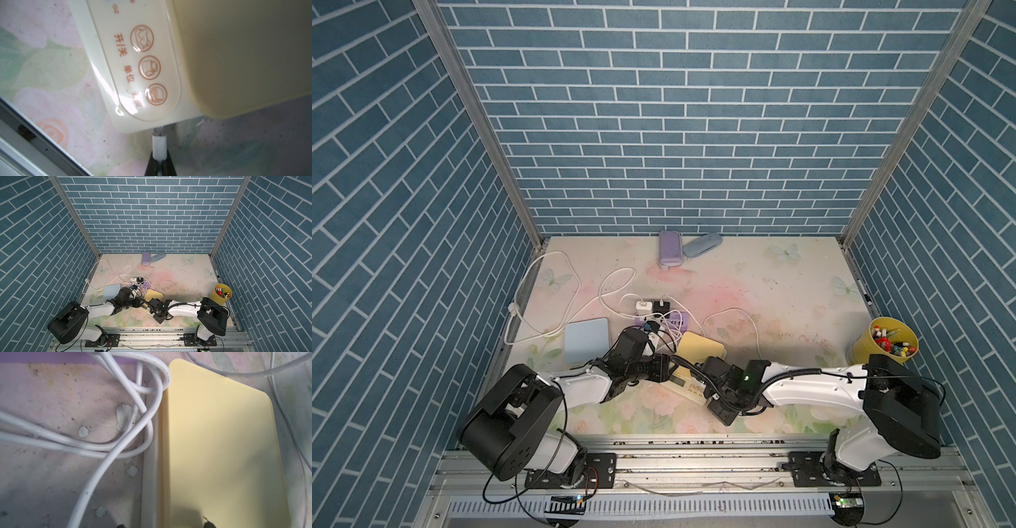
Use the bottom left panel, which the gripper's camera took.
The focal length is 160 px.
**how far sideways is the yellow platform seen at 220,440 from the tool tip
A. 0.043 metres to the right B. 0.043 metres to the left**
A

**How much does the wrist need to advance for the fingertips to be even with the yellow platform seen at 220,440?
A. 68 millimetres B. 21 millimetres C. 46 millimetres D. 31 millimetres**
C

